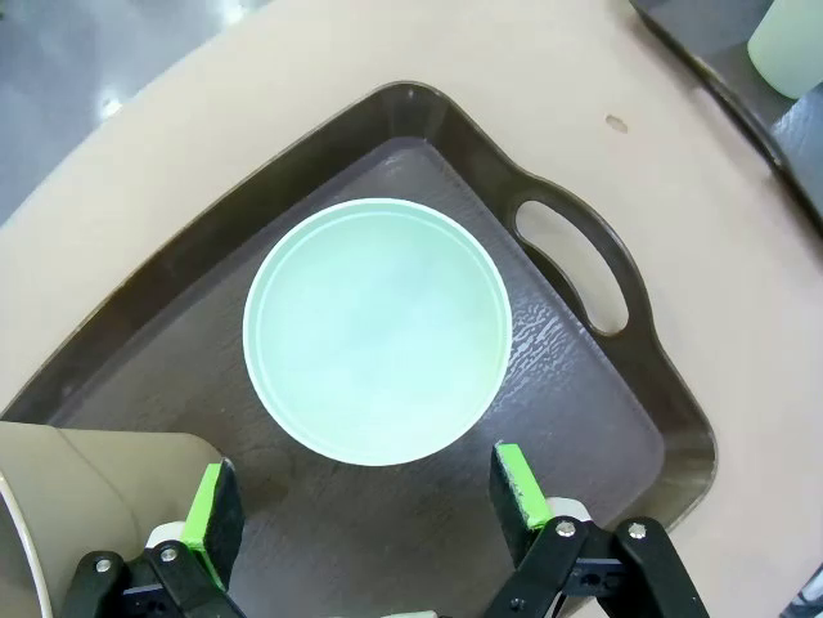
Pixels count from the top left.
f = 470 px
Is the light blue bowl at (378, 314) less than 80 mm wide?
1) No
2) Yes
Answer: 1
When the light blue bowl at (378, 314) is moved to the dark tray at (343, 540), is the motion up or down in the image?
1) up
2) down
Answer: 2
